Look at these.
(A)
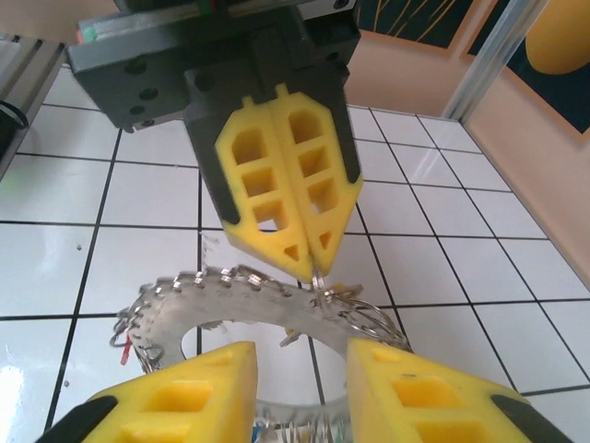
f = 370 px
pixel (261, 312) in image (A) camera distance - 122 millimeters
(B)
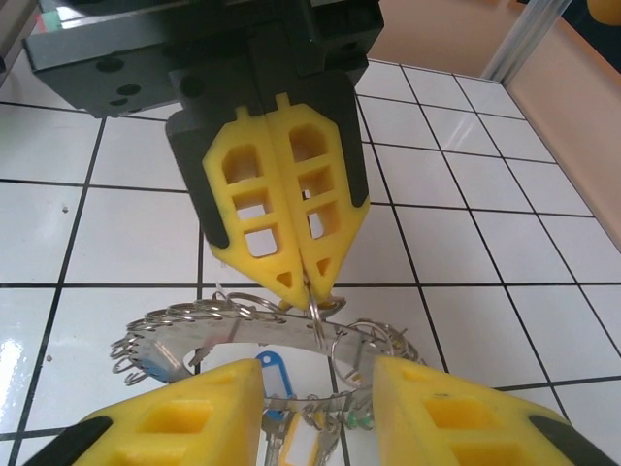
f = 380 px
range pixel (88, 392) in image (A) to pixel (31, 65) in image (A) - 477 millimeters
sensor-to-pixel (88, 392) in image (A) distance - 265 millimeters
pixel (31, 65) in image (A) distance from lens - 507 millimeters
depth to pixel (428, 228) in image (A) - 483 millimeters
